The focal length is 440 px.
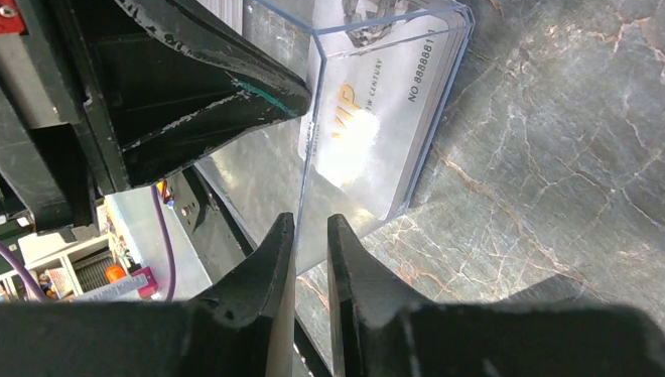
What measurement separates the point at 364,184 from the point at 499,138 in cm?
5.9

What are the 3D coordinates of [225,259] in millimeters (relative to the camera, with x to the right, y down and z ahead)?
(-99, 65, 401)

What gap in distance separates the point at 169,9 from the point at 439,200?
0.386 feet

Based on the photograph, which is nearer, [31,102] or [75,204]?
[31,102]

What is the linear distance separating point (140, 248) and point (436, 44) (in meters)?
0.724

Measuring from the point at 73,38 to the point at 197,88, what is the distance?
1.95 inches

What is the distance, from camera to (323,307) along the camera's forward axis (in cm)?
28.6

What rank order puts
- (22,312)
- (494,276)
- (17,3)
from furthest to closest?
(494,276)
(17,3)
(22,312)

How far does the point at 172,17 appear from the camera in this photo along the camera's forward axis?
119 millimetres

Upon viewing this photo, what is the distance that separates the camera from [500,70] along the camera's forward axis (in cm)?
13.5

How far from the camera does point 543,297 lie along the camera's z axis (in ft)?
0.501

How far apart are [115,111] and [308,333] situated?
23.3cm

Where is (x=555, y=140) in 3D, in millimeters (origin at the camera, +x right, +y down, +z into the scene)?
(66, -14, 130)

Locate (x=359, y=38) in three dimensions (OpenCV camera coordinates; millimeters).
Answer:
(10, -54, 155)

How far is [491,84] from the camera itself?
139mm

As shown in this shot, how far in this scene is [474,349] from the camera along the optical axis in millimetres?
32

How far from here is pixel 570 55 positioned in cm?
11.8

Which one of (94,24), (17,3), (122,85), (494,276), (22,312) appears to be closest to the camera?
(22,312)

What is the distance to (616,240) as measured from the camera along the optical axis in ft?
0.416

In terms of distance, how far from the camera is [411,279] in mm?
205

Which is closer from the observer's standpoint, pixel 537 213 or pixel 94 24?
pixel 94 24

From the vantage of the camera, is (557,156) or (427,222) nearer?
(557,156)

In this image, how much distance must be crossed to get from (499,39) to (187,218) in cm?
36.1
